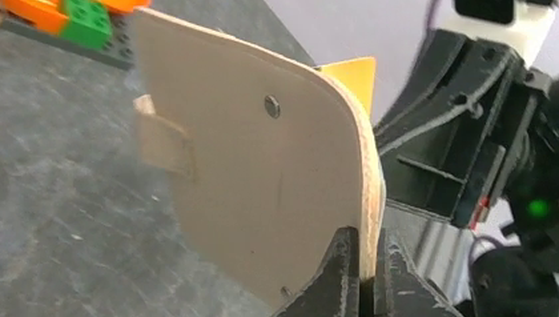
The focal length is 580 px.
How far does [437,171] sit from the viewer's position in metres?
0.292

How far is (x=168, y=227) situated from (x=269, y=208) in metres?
0.245

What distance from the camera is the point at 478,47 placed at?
29.9cm

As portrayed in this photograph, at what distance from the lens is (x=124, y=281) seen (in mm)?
371

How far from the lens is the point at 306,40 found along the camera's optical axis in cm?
78.7

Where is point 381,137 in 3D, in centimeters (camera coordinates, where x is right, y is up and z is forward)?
(4.9, 1.0, 27.2)

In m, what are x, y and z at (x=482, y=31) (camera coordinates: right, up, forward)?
(0.117, 0.074, 0.320)

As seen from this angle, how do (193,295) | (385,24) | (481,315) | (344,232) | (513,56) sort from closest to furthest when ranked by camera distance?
(344,232) → (513,56) → (193,295) → (481,315) → (385,24)

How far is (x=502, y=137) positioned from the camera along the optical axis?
0.303 m

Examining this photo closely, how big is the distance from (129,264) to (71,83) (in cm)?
14.6

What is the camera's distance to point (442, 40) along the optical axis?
1.030 ft

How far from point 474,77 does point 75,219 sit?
0.827ft

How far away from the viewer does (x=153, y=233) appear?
408mm

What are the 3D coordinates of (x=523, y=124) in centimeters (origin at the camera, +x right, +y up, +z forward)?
(13.6, 1.9, 30.3)

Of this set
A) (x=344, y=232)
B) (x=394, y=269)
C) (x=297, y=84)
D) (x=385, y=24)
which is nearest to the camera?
(x=394, y=269)

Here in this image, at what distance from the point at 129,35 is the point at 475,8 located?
0.295 m

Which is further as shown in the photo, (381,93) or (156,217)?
(381,93)

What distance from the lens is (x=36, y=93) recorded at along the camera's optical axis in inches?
16.28

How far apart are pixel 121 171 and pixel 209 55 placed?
25.9cm

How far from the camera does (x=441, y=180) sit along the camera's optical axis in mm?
300

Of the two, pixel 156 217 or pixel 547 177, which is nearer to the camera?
pixel 547 177

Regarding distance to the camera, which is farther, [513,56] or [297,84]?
[513,56]

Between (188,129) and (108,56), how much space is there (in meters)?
0.288
